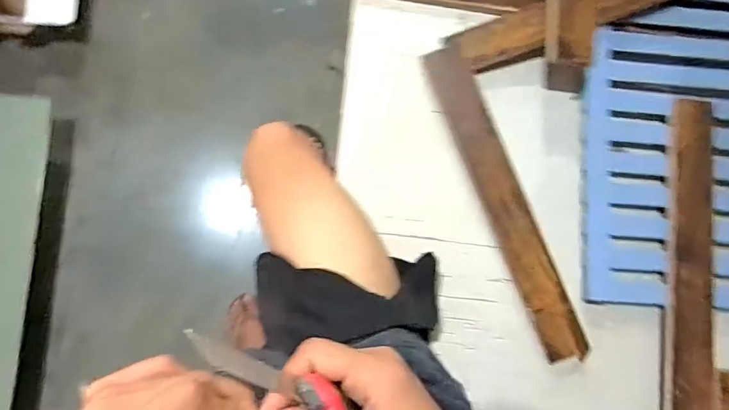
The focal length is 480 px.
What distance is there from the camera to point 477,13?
71.7 centimetres

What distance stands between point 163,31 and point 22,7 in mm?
401

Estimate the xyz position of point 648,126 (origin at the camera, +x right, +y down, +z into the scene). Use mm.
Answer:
(426, -118, 715)

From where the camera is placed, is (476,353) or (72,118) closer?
(476,353)

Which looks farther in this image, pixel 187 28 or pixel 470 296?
pixel 187 28

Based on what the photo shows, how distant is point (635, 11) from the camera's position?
0.753 metres

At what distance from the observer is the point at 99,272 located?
1.459 metres

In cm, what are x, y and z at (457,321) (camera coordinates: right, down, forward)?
(13.1, 16.4, 67.1)

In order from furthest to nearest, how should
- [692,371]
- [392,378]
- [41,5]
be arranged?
1. [41,5]
2. [692,371]
3. [392,378]

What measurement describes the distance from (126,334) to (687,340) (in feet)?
4.699

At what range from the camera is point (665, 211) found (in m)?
0.693

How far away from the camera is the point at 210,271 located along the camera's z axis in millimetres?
1521

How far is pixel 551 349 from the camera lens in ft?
2.169

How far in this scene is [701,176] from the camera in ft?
2.215

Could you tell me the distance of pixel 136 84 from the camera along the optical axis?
1468 millimetres

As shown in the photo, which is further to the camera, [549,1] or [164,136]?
[164,136]

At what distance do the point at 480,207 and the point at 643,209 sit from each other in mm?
261

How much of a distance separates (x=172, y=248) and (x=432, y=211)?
1.110 meters

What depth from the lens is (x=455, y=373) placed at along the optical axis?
0.662 metres

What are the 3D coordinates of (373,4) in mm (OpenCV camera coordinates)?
(13, -294, 699)

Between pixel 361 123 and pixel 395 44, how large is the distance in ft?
0.440

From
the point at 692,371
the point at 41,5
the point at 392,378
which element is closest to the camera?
the point at 392,378

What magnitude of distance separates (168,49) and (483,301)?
4.112 feet
